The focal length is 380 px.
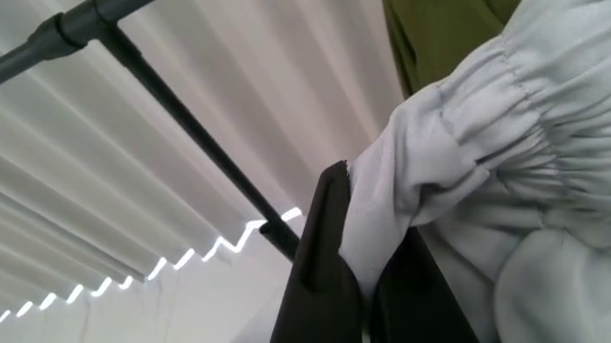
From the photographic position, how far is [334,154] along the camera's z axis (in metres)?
1.414

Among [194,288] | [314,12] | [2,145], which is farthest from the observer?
[194,288]

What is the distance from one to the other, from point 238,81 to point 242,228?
0.749m

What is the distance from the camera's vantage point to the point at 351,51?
1.129m

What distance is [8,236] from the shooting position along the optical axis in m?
1.626

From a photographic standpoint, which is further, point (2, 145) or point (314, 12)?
point (2, 145)

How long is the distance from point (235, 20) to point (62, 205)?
103.1cm

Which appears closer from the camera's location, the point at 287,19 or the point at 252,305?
the point at 287,19

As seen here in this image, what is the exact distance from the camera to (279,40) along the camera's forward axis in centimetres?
110.5

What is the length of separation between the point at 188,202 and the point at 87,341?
35.76 inches

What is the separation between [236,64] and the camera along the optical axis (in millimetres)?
1163

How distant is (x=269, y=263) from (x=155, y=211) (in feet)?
1.653

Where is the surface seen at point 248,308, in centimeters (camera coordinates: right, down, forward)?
(-22.2, 53.8, 147.6)

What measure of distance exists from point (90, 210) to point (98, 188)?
14.2 cm

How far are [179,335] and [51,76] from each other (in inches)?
41.95

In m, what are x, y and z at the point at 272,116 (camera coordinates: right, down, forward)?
(-0.109, -0.186, 1.300)

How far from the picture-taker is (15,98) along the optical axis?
118.3 cm

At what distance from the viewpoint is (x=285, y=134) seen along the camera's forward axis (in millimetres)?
1359

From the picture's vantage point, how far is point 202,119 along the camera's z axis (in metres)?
1.245

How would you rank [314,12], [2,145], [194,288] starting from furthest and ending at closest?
[194,288] → [2,145] → [314,12]

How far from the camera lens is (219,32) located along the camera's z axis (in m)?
1.090

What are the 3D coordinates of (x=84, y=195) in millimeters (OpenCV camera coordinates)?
(-840, 92, 1470)
